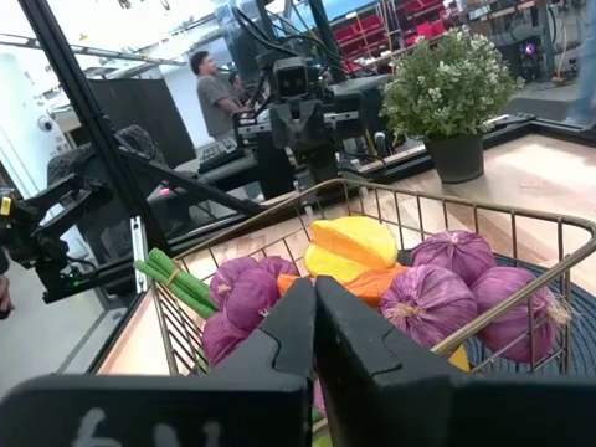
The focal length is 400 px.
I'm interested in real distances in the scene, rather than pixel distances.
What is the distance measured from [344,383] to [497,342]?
18.4 cm

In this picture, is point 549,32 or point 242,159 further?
point 549,32

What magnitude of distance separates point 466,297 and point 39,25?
816 mm

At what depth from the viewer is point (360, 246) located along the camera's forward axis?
0.345m

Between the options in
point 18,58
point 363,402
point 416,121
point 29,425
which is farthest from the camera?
point 18,58

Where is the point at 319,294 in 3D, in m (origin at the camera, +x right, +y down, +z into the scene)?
(0.005, 0.016, 0.094)

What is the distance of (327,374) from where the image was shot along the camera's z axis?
8.7 centimetres

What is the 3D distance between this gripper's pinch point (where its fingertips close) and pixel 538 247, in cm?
36.2

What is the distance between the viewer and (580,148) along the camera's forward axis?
0.578 m

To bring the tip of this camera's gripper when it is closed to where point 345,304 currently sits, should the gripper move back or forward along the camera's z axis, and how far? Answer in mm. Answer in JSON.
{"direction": "back", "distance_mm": 24}

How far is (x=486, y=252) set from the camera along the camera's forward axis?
0.278 m

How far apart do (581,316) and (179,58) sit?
180.21 inches

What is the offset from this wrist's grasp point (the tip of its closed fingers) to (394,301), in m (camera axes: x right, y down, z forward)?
(0.052, 0.026, 0.126)

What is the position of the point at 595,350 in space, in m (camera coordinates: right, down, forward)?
(0.193, 0.083, 0.274)

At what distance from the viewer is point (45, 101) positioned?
418.2 centimetres

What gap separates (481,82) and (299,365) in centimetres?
64.2

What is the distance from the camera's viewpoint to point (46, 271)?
900 millimetres

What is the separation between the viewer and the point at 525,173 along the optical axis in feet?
1.850

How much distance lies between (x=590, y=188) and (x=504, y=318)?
33.2cm

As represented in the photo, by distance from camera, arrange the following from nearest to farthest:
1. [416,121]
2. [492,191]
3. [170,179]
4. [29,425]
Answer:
[29,425] < [492,191] < [416,121] < [170,179]

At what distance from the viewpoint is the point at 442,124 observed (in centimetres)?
61.9

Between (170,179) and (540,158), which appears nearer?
(540,158)

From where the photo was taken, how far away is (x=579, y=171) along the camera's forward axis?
507 mm

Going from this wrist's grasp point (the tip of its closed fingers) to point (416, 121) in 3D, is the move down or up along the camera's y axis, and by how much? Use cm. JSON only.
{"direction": "up", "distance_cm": 17.9}

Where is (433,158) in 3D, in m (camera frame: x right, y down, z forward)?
(0.218, -0.105, 0.668)

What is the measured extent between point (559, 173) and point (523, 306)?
38.2 centimetres
